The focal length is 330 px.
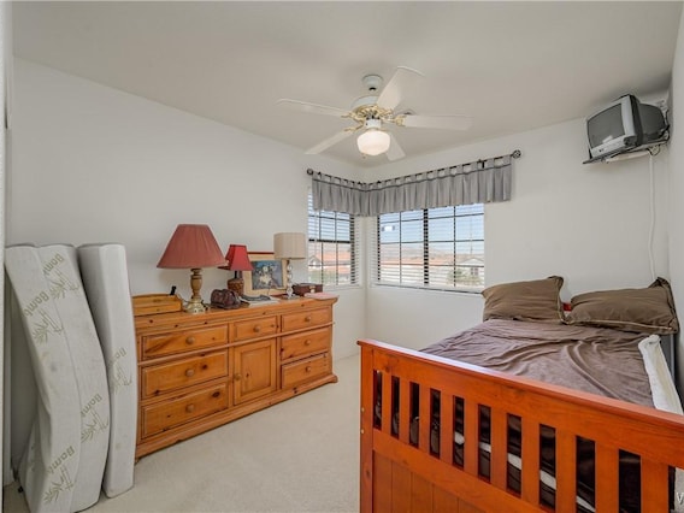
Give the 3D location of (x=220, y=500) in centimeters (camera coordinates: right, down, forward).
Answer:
(-64, 130, 179)

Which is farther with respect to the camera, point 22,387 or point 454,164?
point 454,164

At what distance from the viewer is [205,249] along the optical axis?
96.9 inches

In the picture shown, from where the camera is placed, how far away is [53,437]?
1.71 m

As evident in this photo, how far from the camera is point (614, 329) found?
2223 mm

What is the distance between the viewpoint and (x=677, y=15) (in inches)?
61.9

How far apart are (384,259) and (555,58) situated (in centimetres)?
282

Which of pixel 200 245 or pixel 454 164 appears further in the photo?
pixel 454 164

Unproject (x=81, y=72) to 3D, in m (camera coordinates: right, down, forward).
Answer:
(-1.73, -1.23, 2.30)

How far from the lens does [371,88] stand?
2.25 meters

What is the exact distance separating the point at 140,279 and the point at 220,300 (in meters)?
0.62

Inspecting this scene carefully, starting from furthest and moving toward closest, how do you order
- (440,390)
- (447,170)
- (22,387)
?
(447,170)
(22,387)
(440,390)

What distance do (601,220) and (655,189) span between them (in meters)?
0.41

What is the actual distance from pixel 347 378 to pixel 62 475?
2.24 meters

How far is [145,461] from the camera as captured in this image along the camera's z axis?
214 cm

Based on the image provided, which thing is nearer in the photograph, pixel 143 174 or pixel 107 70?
pixel 107 70

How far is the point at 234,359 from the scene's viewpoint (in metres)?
2.61

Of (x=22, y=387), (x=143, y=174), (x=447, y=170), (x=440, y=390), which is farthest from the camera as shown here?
(x=447, y=170)

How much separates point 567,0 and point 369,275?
11.0 feet

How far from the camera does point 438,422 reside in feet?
4.24

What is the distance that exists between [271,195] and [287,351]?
1587 millimetres

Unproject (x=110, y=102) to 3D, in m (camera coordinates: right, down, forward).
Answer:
(-1.68, -1.12, 2.49)

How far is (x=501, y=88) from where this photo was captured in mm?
2346
